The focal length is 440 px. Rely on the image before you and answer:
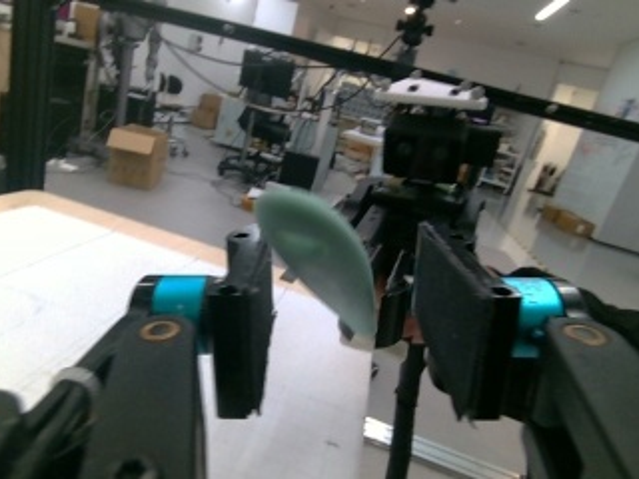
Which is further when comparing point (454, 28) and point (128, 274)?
point (454, 28)

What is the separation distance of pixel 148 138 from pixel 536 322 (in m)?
2.95

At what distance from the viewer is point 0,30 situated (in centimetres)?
257.4

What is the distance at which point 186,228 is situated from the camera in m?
2.39

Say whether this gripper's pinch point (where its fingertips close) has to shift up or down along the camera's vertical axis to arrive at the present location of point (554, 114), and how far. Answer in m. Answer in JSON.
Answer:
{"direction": "up", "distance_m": 0.284}

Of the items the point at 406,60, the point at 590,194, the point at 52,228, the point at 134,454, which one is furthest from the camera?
the point at 590,194

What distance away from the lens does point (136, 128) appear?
112.60 inches

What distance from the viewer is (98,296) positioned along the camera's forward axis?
42.8 centimetres

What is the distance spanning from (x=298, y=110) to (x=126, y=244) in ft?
10.79

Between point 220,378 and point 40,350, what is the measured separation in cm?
33.0

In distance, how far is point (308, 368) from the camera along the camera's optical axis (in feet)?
1.36

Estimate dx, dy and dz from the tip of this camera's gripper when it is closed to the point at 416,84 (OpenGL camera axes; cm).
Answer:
(4.5, 8.8, -11.4)

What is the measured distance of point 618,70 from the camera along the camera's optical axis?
15.024 feet

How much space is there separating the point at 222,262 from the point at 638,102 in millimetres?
5083

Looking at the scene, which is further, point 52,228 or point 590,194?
point 590,194

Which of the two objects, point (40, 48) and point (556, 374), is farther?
point (40, 48)

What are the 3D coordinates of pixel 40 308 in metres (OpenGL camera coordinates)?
(-0.254, -0.063, -0.384)

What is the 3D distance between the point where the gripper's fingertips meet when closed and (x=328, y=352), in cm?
35.2

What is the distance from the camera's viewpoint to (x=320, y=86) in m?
3.65

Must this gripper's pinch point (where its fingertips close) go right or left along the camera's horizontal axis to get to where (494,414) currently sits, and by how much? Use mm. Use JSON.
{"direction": "right", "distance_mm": 26}

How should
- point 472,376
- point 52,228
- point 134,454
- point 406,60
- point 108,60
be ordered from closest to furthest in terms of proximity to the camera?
point 134,454
point 472,376
point 52,228
point 406,60
point 108,60

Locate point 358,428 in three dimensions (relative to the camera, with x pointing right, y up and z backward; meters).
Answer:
(0.031, -0.154, -0.354)

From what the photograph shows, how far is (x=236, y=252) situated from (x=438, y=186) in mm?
165

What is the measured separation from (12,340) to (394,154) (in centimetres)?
32.8

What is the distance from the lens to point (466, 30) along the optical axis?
4.70 meters

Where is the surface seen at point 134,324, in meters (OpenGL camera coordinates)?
(-0.031, -0.014, -0.071)

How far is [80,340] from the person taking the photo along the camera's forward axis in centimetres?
35.9
